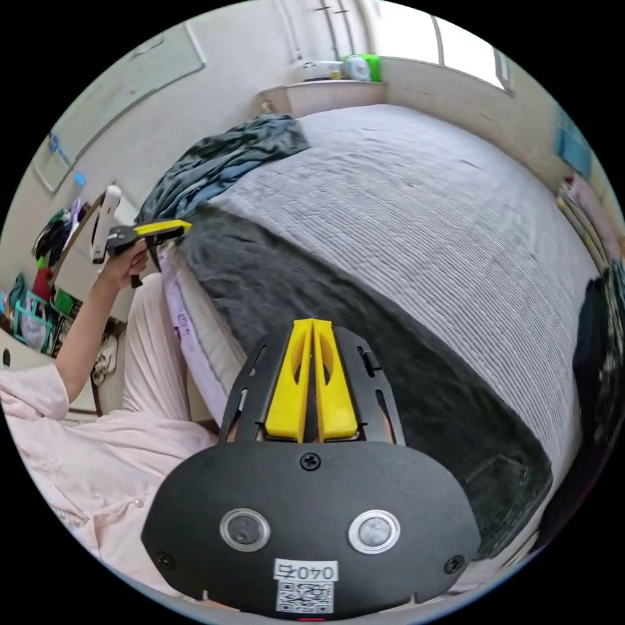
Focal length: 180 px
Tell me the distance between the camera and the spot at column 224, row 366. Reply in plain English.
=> The spot at column 224, row 366 sits about 25.6 cm away.
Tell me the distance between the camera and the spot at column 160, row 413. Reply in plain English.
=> The spot at column 160, row 413 sits about 30.8 cm away.
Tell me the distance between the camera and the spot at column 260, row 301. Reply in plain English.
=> The spot at column 260, row 301 sits about 25.2 cm away.
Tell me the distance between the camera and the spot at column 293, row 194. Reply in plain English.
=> The spot at column 293, row 194 sits about 37.1 cm away.
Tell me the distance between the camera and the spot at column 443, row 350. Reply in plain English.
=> The spot at column 443, row 350 sits about 18.5 cm away.
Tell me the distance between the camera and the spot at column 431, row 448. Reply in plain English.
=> The spot at column 431, row 448 sits about 15.7 cm away.
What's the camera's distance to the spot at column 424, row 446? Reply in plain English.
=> Its depth is about 16.0 cm.
